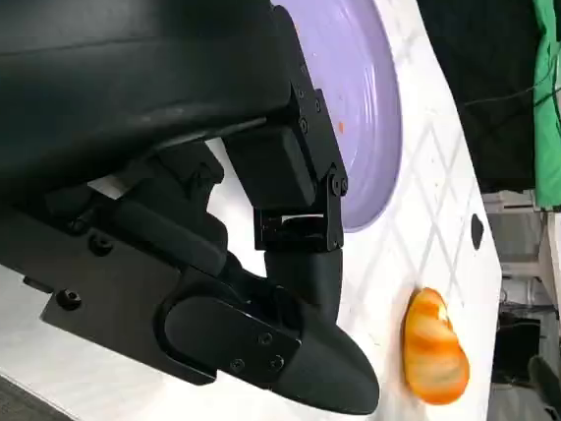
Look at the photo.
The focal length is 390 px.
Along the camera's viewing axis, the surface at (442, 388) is 347 millimetres out.
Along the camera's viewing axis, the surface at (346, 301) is 303 millimetres out.
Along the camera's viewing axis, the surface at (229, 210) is 213 millimetres out.
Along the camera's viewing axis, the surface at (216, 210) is 206 millimetres out.
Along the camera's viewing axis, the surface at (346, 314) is 302 millimetres out.
